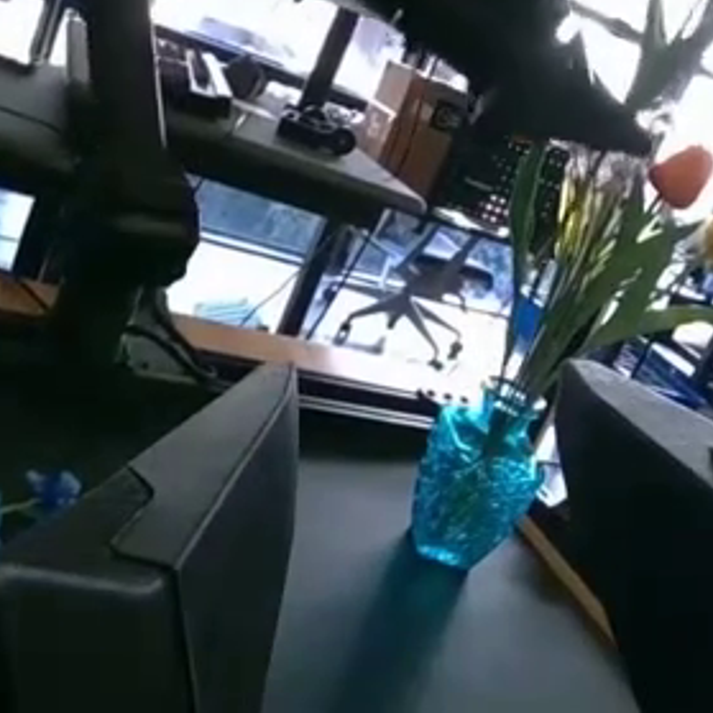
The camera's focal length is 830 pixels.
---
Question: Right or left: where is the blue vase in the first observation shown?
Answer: right

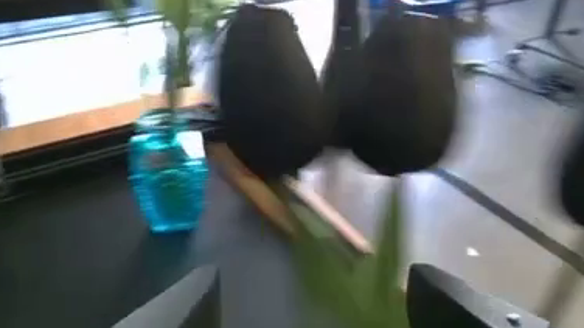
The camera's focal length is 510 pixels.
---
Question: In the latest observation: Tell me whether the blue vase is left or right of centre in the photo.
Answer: left

